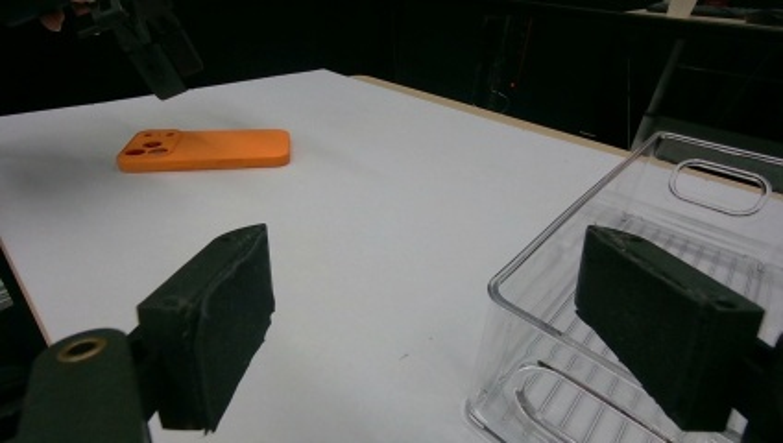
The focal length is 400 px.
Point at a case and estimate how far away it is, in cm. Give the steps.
Location: (207, 146)
Edge pixels: (120, 151), (290, 151)
Apparent size = 290 - 120 = 170 px
Real size: about 15.3 cm
Depth = focal length * real size / apparent size = 400 * 15.3 / 170 = 36.0 cm
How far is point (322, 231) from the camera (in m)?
0.297
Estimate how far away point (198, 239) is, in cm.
28.0
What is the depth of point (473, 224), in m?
0.317
